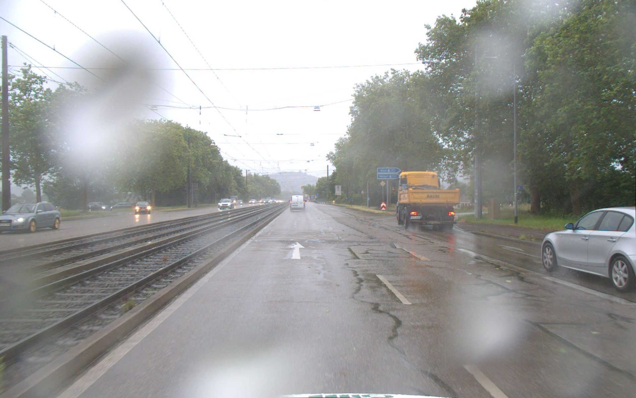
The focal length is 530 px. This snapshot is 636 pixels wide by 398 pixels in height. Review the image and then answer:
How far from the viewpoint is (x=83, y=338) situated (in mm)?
6589

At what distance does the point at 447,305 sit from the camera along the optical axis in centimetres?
781

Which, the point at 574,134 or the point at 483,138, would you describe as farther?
the point at 483,138

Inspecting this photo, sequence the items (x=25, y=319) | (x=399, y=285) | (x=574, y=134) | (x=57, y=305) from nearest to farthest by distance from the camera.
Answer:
(x=25, y=319) < (x=57, y=305) < (x=399, y=285) < (x=574, y=134)

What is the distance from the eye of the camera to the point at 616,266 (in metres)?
9.43

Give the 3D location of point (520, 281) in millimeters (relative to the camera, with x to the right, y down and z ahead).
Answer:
(3787, 1563, 10243)

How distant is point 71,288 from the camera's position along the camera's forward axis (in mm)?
10063

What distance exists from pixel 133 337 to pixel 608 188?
30.8 meters

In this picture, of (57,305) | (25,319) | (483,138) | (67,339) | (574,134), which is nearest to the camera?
(67,339)

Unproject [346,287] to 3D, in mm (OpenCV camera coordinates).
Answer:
(408, 1533, 9417)

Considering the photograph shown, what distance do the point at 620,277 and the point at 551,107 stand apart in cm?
1886

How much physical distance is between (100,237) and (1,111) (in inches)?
1401

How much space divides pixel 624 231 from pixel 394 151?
5721 centimetres

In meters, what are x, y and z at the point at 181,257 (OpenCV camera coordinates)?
(-4.15, 1.71, 15.63)

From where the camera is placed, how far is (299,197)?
60.1 metres

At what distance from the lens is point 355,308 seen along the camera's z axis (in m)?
7.65

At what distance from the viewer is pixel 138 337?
5.94 m

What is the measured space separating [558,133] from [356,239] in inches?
657

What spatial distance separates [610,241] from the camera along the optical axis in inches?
379

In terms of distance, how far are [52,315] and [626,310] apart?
8.34 meters

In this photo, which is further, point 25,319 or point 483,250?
point 483,250

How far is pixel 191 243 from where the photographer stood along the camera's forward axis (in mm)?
20270

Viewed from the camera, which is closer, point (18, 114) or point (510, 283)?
point (510, 283)
